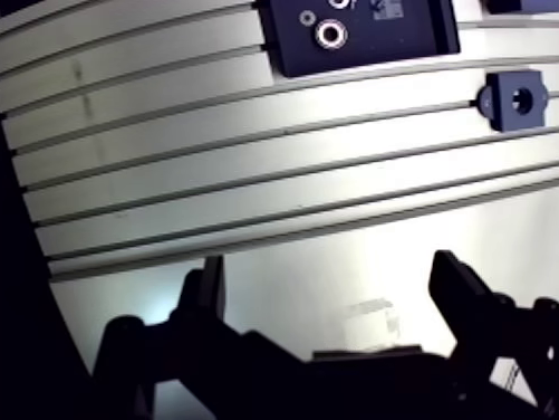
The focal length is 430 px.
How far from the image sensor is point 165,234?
517 mm

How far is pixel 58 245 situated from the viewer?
1.665ft

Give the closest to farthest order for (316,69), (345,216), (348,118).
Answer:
(316,69)
(348,118)
(345,216)

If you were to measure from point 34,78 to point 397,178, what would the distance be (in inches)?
18.23

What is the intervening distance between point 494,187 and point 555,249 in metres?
0.164

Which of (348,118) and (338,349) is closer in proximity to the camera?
(348,118)

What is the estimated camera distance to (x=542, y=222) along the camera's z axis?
54.6cm

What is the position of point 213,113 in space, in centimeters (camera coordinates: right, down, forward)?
(-7.4, -11.0, 47.4)

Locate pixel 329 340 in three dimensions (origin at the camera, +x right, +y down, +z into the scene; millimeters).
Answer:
(71, 180, 575)

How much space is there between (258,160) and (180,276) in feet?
0.569

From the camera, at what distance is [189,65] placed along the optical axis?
0.458m

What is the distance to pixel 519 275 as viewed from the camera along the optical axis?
1.876ft

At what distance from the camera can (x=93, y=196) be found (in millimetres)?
491

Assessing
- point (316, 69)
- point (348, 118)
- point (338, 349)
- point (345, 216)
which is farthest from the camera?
point (338, 349)

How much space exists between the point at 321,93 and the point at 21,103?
364 mm

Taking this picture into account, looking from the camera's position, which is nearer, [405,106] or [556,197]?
[405,106]

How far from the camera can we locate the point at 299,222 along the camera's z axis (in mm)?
525

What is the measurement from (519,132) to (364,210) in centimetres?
24.9

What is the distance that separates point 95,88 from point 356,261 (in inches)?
15.15

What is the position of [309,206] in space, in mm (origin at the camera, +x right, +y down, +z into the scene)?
(36, -5, 518)

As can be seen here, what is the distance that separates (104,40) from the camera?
44.1 cm

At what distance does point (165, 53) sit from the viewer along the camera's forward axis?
0.446 meters
